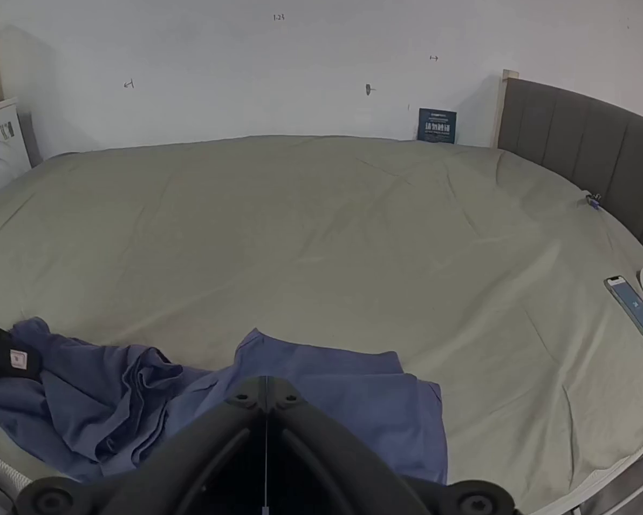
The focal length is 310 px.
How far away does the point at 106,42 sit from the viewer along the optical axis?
32.49 inches

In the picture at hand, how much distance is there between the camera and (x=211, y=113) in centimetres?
106.9

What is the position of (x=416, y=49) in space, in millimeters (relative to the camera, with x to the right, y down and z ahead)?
(401, -793, 990)

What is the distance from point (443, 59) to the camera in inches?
39.84

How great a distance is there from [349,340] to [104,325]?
0.29 meters

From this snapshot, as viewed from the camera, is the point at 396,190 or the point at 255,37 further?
the point at 255,37

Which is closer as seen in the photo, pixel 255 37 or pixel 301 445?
pixel 301 445

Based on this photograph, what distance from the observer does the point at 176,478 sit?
0.05 meters

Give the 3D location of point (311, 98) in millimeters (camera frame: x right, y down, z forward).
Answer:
(-22, -610, 1080)

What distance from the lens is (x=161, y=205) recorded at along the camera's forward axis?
55.3cm

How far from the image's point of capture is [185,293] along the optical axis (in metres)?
0.36

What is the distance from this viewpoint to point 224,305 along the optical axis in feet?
1.14

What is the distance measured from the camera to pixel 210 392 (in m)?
0.22

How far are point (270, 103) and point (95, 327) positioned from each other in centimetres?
104.1

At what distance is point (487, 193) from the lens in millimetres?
655

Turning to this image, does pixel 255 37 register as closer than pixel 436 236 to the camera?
No

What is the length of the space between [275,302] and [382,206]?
0.32m

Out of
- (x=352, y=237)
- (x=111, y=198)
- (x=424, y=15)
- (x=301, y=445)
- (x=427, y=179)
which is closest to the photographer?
(x=301, y=445)

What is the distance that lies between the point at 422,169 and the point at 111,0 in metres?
1.34

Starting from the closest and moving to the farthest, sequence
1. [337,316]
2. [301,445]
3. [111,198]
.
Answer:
[301,445], [337,316], [111,198]

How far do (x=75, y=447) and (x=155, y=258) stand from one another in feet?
0.99

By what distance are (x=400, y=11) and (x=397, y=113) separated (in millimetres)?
417

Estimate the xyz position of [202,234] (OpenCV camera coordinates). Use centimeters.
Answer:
(-19.4, -3.7, 47.2)
